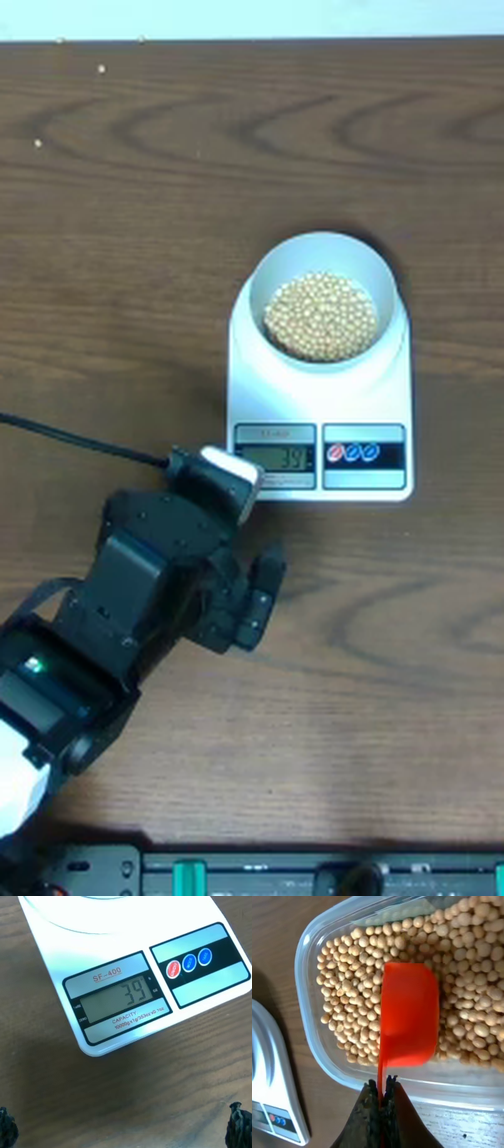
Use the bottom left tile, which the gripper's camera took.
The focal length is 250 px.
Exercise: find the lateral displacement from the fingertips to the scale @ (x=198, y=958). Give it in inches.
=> 2.4in to the right
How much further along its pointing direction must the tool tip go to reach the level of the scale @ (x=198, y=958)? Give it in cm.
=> ~13.7cm
